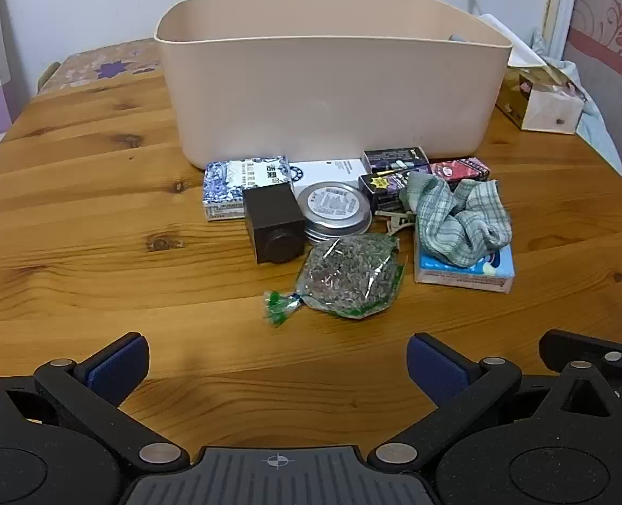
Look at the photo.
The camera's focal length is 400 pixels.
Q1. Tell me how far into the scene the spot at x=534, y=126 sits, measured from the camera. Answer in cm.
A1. 41cm.

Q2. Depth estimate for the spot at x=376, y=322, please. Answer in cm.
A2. 23cm.

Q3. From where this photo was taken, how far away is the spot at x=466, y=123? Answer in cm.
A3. 31cm.

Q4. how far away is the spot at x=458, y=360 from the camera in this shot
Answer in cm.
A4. 11cm.

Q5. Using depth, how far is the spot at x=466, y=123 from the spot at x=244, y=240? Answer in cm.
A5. 21cm.

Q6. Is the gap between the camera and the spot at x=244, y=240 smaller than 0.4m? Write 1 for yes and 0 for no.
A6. 1

